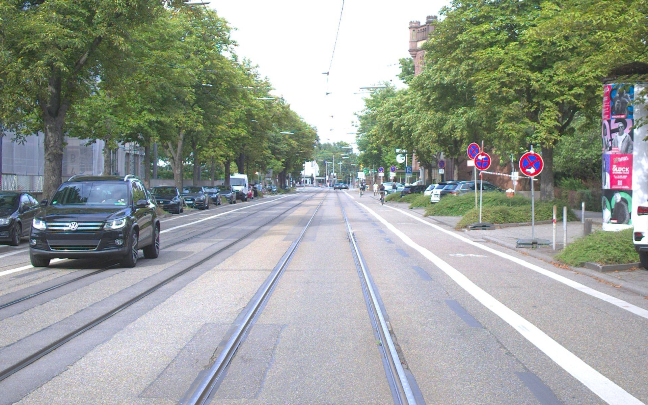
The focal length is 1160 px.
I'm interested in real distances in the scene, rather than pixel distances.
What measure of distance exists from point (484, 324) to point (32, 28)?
24.3 metres

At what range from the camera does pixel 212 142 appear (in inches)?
2948

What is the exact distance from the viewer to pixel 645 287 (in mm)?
17487

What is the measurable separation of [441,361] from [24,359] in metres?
3.56

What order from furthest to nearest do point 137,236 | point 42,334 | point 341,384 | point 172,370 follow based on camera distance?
point 137,236, point 42,334, point 172,370, point 341,384

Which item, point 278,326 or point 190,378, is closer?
point 190,378

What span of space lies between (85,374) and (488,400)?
3.18 m

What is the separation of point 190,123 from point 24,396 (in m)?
55.1

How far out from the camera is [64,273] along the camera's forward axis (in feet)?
63.5

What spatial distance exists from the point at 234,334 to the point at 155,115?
43.2 meters

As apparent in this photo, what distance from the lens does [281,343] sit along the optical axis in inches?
430

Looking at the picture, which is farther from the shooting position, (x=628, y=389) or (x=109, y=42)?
(x=109, y=42)

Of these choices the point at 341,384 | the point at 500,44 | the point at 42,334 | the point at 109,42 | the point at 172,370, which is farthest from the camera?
the point at 500,44

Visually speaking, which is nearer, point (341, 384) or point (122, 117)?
point (341, 384)

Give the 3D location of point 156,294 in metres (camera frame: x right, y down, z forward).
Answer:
(-2.26, 1.31, 15.83)

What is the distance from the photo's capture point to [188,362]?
381 inches

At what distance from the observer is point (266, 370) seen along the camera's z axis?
30.9 feet

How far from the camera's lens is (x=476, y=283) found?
17.9 meters

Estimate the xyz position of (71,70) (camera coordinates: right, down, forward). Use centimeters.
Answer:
(-770, -390, 3561)

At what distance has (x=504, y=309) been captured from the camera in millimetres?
14255

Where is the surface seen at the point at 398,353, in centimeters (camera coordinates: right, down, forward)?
(70, 141, 1059)

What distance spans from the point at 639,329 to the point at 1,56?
23166 millimetres

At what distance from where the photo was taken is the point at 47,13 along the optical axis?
3284 cm
